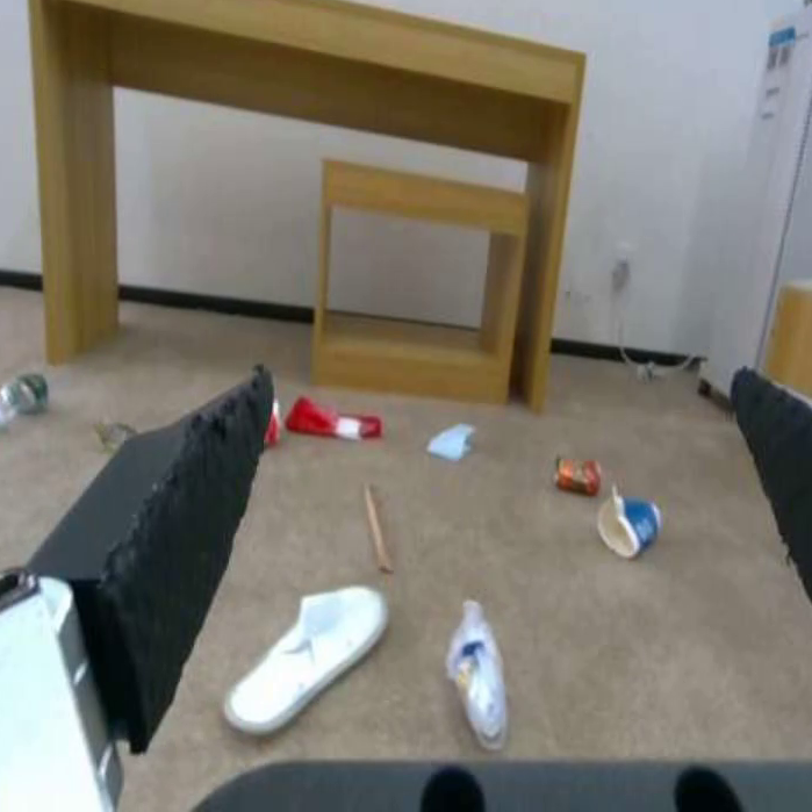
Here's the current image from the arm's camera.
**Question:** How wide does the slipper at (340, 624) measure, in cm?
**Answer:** 8.8 centimeters wide.

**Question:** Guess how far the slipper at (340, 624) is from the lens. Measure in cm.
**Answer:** The slipper at (340, 624) sits about 76.3 centimeters away.

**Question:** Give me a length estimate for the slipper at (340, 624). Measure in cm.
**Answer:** It measures roughly 22.8 centimeters.

